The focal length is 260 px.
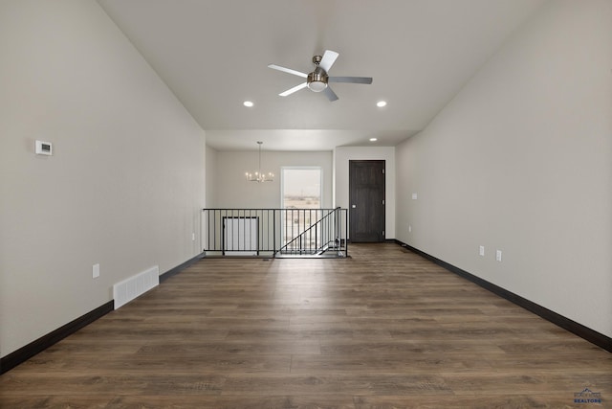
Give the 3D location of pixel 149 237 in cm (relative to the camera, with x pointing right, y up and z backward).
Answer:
(-216, -45, -360)

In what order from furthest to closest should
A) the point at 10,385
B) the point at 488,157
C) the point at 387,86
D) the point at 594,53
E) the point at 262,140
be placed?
the point at 262,140, the point at 387,86, the point at 488,157, the point at 594,53, the point at 10,385

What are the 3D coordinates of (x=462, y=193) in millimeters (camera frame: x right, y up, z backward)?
(2452, 165, -4074)

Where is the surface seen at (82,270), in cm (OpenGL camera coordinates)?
(-214, -63, -249)

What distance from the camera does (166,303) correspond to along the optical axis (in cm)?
307

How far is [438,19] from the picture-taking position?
9.72 ft

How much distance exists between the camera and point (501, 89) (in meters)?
3.25

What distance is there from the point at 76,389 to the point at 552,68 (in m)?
4.75

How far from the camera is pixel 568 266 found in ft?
7.98

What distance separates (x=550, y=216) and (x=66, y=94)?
4.73 m

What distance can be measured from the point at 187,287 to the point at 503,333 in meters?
3.65

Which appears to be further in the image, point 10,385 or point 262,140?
point 262,140

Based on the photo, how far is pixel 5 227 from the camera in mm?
1836

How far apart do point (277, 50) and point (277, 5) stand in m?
0.60

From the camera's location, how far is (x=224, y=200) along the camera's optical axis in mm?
8164

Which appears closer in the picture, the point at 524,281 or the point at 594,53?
the point at 594,53

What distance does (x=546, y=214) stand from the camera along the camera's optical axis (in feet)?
8.68

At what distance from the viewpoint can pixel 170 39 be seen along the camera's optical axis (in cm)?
322

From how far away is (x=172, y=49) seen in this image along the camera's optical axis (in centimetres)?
336

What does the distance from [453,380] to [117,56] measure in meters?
4.40

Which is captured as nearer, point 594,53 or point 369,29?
point 594,53

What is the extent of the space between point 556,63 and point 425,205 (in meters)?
3.17

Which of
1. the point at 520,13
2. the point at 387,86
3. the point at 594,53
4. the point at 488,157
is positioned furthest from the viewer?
the point at 387,86
